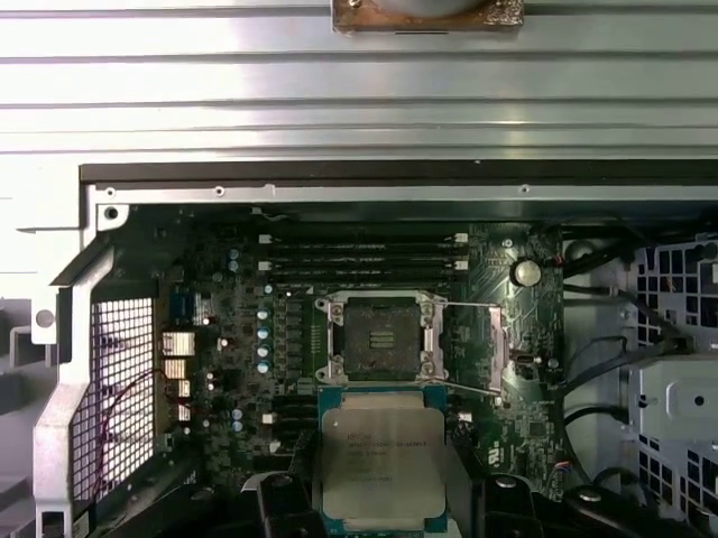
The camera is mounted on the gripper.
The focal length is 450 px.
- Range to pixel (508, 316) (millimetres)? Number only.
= 350
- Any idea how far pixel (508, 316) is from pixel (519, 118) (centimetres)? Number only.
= 16.8
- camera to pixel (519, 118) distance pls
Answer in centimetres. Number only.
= 37.3
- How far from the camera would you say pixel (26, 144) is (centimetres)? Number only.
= 37.1
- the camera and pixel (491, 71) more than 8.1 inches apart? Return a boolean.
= true
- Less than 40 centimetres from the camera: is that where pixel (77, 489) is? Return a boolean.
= true
